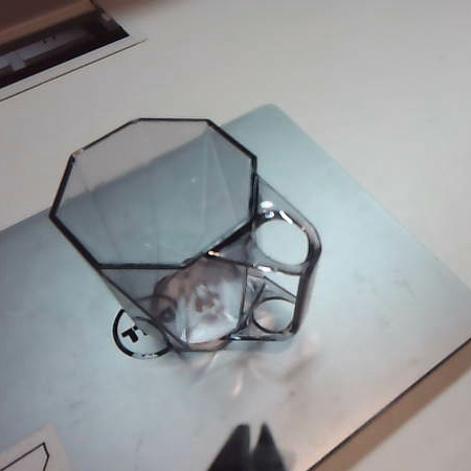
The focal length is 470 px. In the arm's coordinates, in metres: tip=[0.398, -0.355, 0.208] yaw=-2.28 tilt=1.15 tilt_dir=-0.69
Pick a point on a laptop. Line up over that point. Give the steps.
Laptop: at (374, 305)
Spot straight below the gripper: below the picture
Offset right in the picture ~ 0.046 m
Offset up in the picture ~ 0.114 m
Picture right, in the arm's axes = (cos(yaw), sin(yaw)) = (cos(-2.28), sin(-2.28)) = (-0.651, -0.759)
Picture up, in the arm's axes = (-sin(yaw), cos(yaw)) = (0.759, -0.651)
Move = offset right * picture right + offset up * picture up = 0.046 * (-0.651, -0.759) + 0.114 * (0.759, -0.651) = (0.057, -0.109) m
Goal = tip + move = (0.398, -0.355) + (0.057, -0.109) = (0.455, -0.464) m
Distance to move = sqrt(0.057**2 + (-0.109)**2) = 0.123 m
Lined up already (within 0.02 m)? 0.123 >= 0.02, so no
